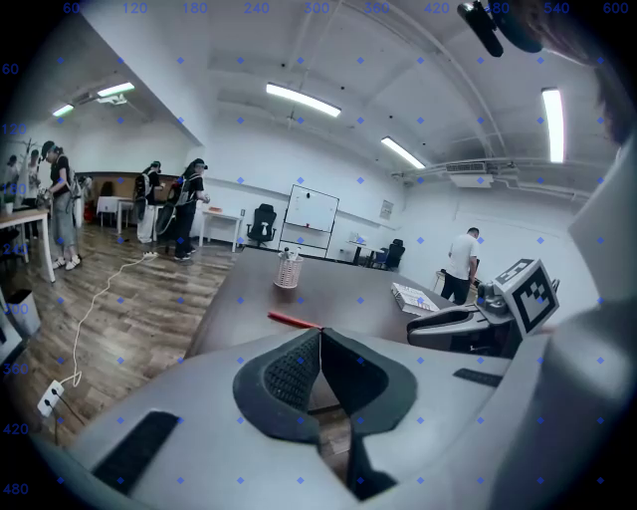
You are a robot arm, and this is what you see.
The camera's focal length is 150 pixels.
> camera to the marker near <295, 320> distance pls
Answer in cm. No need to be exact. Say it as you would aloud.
Thirty-two centimetres
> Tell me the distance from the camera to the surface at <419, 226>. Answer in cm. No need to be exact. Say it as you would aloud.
Three hundred eighty-seven centimetres
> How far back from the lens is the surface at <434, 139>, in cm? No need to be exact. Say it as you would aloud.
Two hundred twenty-six centimetres
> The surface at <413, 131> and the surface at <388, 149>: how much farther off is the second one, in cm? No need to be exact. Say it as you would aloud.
Eighty-two centimetres
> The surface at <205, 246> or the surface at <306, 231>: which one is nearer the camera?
The surface at <205, 246>
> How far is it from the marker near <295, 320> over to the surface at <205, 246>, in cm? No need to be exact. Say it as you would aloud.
Three hundred thirty-eight centimetres
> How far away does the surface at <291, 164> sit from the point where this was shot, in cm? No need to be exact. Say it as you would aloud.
Three hundred eighteen centimetres
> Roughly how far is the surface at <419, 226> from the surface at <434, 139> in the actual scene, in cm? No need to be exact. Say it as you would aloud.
Two hundred thirty-four centimetres
